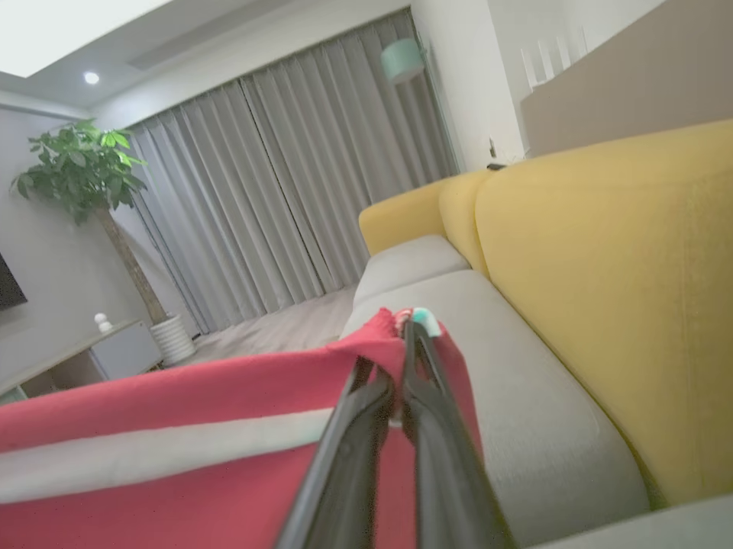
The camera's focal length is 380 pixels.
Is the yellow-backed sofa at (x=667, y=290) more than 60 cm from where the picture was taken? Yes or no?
no
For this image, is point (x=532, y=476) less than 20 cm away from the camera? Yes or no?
no
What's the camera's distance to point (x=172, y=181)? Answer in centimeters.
Maybe 348.9 cm.
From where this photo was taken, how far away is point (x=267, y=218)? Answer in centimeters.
Around 349.2 cm.
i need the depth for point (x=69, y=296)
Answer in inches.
Approximately 104.1 in.
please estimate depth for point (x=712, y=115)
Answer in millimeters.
It's roughly 588 mm from the lens.
